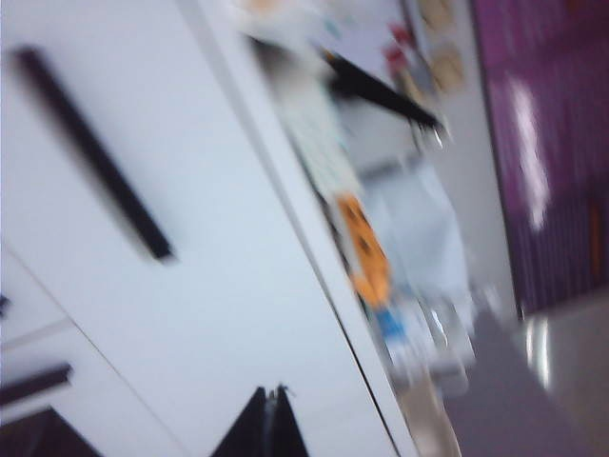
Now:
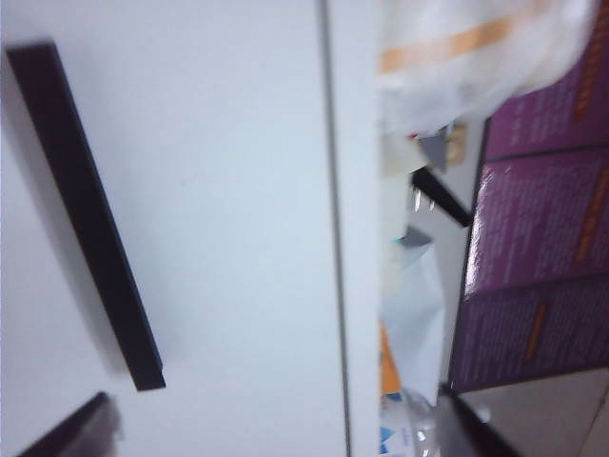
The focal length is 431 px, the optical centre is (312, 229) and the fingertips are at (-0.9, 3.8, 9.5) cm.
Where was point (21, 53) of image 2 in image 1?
[23, 54]
